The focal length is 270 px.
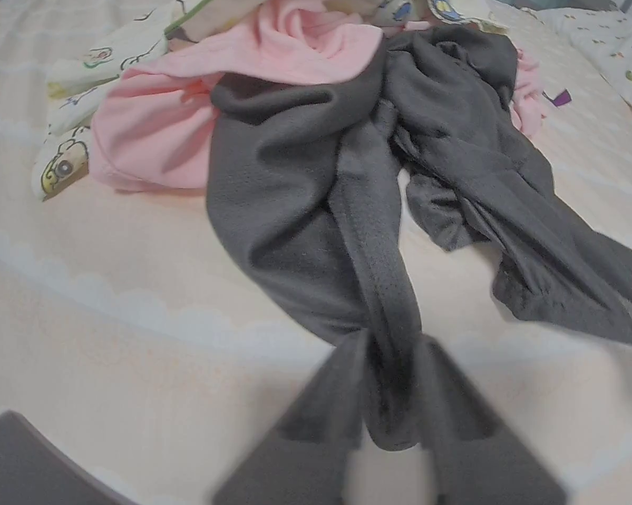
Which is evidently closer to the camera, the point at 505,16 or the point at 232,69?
the point at 232,69

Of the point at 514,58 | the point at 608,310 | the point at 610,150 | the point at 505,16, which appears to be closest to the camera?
the point at 608,310

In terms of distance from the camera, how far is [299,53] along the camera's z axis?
97mm

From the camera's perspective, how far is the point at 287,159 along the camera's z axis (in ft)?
0.335

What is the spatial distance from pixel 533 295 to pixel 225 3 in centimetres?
19.1

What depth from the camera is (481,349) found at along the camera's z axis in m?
0.112

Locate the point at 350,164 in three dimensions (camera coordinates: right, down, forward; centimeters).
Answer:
(1.3, -3.6, 10.9)

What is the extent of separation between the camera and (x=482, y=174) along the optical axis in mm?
111

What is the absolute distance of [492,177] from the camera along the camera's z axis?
0.110 metres

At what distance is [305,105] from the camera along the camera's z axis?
0.320 feet

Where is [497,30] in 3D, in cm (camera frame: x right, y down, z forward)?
(15.0, -19.2, 15.0)

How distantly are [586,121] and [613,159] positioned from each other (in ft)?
0.250

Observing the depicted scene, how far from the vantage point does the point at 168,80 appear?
109 mm

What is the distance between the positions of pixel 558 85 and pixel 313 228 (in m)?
0.473

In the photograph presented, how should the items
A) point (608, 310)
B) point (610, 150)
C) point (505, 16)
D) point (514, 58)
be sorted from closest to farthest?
point (608, 310), point (514, 58), point (610, 150), point (505, 16)

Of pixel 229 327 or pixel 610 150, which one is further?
pixel 610 150

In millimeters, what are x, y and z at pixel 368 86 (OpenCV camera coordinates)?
(21, -75, 108)

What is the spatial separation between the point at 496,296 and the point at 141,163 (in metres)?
0.184

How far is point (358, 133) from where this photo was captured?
4.48 inches

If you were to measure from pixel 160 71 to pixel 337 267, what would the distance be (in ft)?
0.407

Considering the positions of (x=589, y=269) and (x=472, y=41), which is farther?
(x=472, y=41)

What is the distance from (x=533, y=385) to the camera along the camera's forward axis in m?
0.103

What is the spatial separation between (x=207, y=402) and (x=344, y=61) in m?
0.150
